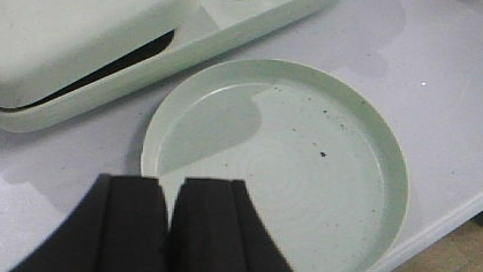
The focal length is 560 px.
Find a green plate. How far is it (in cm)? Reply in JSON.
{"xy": [278, 126], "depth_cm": 43.2}
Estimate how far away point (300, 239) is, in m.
0.38
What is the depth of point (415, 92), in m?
0.46
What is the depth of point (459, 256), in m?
1.15
